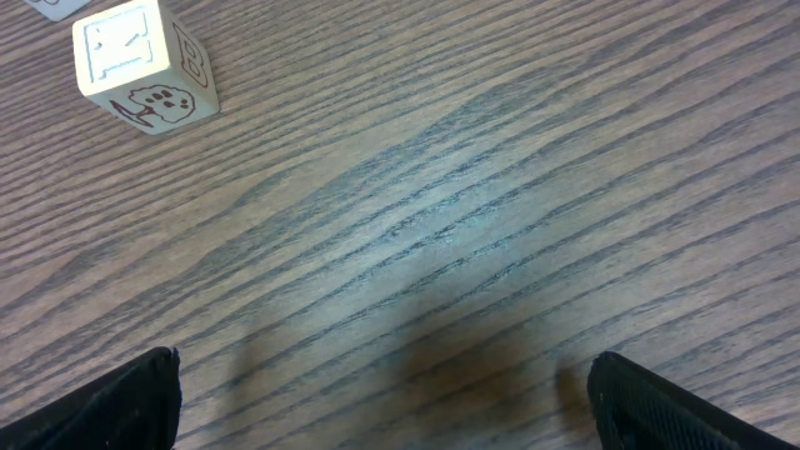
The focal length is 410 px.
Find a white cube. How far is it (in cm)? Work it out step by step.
Location: (143, 66)
Opposite edges: (80, 90), (201, 47)
Size in pixels = sqrt((201 - 80)**2 + (90 - 47)**2) = 128 px
Real size ~ 4.2 cm
Distance from the camera = focal length * real size / size in pixels = 410 * 4.2 / 128 = 13.5 cm
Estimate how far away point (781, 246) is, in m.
0.12
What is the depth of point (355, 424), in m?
0.13
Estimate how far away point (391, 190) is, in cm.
14.0
